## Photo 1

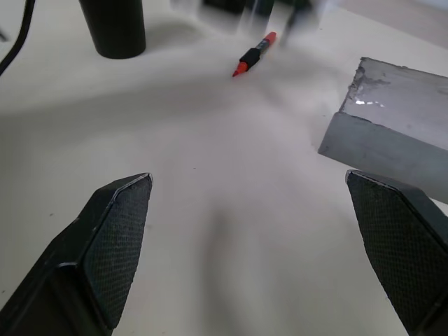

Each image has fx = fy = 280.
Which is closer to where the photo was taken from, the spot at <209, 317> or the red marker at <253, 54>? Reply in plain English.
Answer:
Pretty sure it's the spot at <209, 317>.
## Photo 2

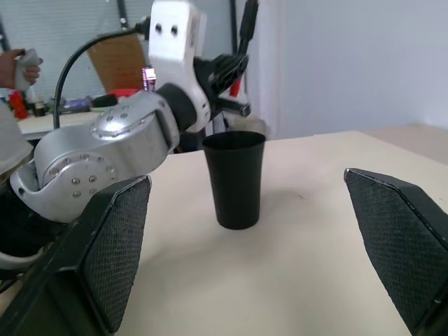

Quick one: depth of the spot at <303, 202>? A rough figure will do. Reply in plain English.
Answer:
Approximately 0.40 m.
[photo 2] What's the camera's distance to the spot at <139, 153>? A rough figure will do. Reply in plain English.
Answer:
Approximately 0.21 m.
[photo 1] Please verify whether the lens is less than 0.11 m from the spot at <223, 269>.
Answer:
No
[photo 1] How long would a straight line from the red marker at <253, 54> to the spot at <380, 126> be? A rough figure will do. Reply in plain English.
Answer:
That's roughly 0.17 m.
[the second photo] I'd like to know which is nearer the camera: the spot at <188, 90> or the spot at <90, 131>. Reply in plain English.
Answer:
The spot at <90, 131> is in front.
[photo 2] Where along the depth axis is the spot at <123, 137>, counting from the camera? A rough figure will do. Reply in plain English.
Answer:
It's 0.20 m away.
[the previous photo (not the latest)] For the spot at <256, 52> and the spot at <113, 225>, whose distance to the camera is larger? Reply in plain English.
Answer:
The spot at <256, 52> is deeper.
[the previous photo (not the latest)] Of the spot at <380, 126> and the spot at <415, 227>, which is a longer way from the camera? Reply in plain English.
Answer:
It's the spot at <380, 126>.
